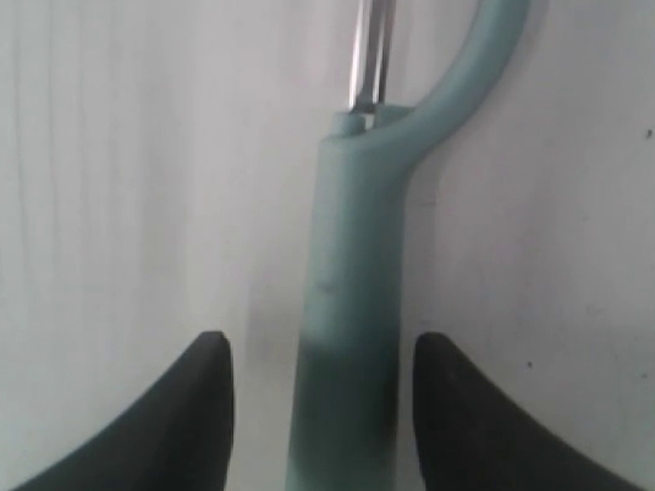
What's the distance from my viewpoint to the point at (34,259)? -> 12.8 cm
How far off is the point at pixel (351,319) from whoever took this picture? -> 11.4 cm
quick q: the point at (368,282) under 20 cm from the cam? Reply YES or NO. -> YES
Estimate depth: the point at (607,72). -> 11.3 cm
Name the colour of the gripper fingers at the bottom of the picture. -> Dark grey or black
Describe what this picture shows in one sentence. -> A muted teal tool with a long handle, a curved arm and a thin metal part lies on a pale surface between two dark gripper fingers.
